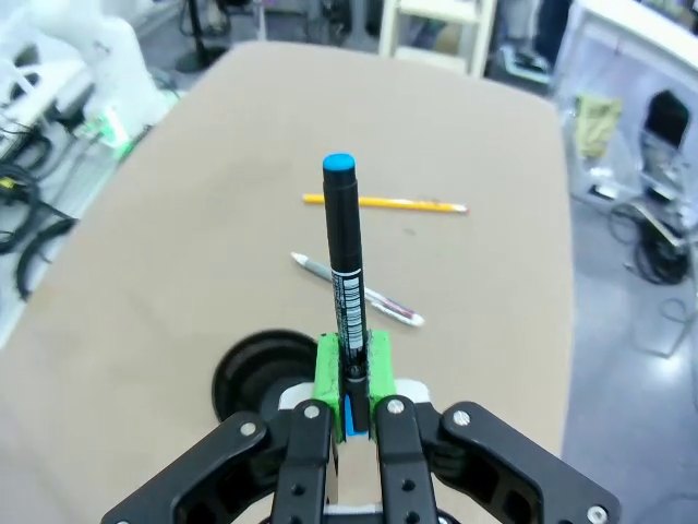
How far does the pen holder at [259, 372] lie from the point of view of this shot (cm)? 26.5 centimeters
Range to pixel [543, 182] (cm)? 47.1 centimeters
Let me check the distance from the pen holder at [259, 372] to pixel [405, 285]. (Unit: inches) 7.0 inches
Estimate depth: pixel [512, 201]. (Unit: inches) 17.7 inches
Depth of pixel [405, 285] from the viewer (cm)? 38.6 centimeters
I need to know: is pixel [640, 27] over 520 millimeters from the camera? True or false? True
